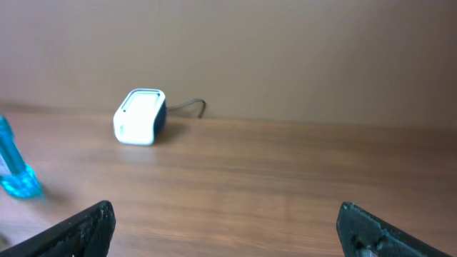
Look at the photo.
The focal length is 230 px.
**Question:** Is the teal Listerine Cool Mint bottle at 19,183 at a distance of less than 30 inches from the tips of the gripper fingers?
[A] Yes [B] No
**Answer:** [A] Yes

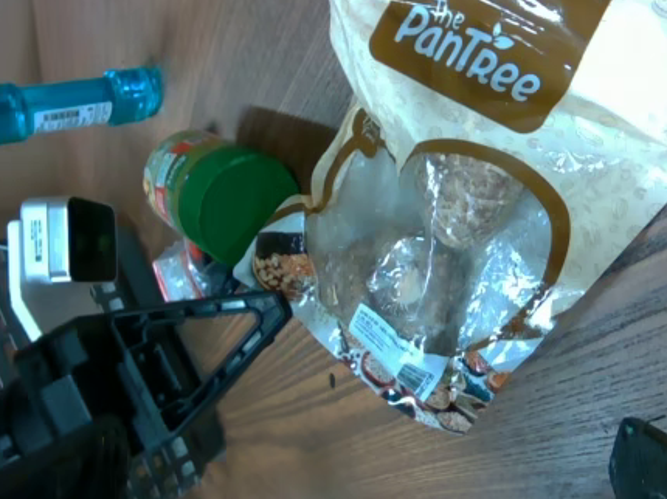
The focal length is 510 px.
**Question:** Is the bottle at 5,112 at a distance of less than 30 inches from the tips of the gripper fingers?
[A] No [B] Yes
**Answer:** [B] Yes

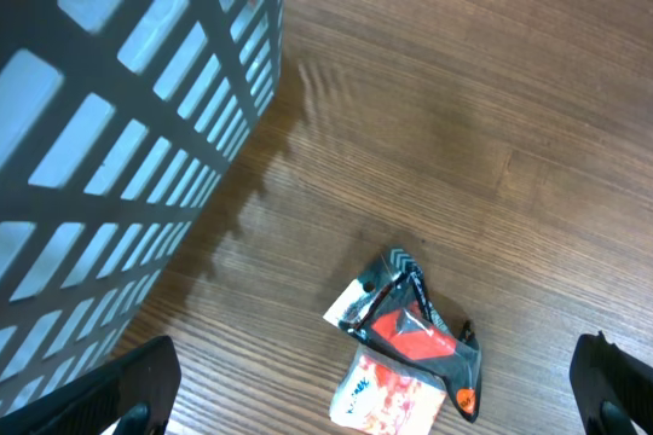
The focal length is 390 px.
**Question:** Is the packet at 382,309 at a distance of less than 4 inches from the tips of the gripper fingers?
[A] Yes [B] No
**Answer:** [B] No

